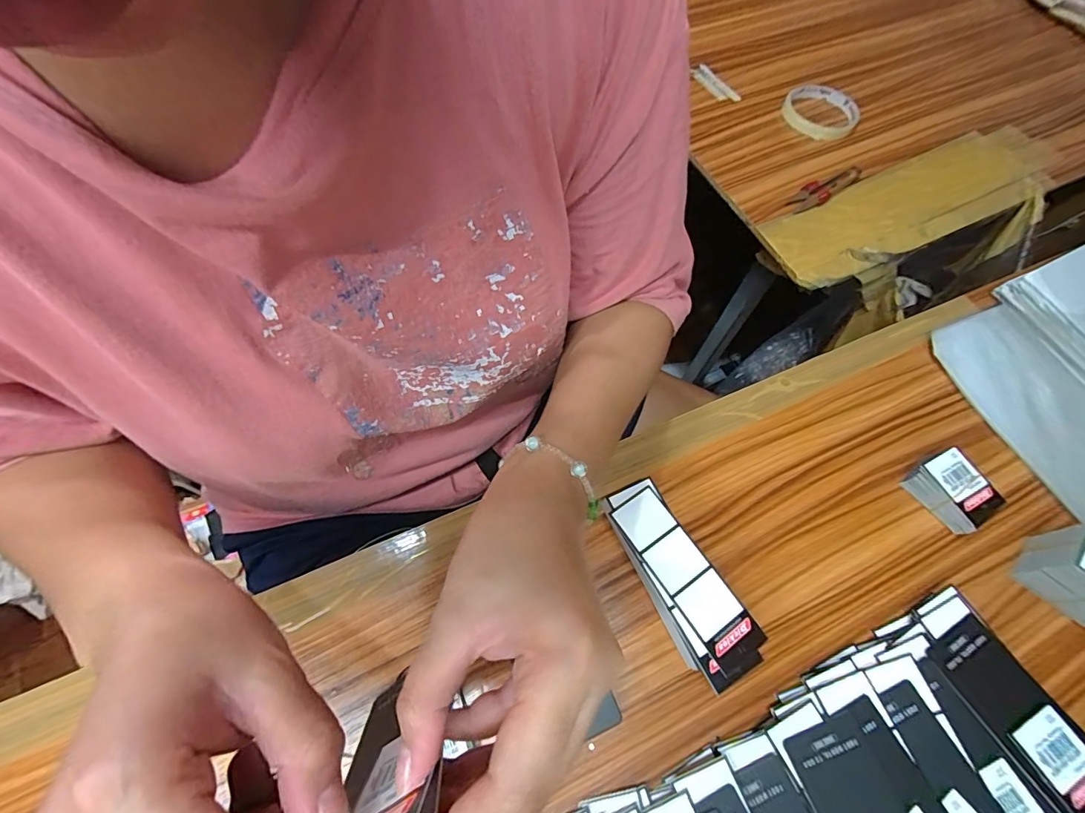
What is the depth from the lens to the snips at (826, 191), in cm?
50.3
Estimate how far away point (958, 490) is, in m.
0.339
